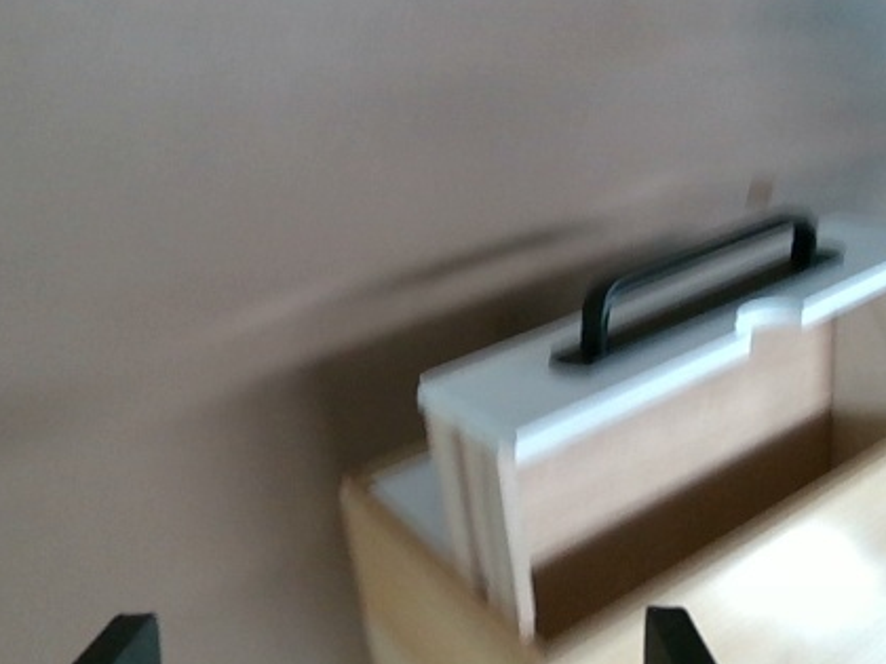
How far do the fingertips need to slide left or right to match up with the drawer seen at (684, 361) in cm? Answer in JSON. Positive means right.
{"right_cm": 11.4}
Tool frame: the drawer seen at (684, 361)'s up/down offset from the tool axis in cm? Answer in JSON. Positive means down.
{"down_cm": -2.3}
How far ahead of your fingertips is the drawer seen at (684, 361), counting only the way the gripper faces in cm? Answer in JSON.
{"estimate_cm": 21.5}
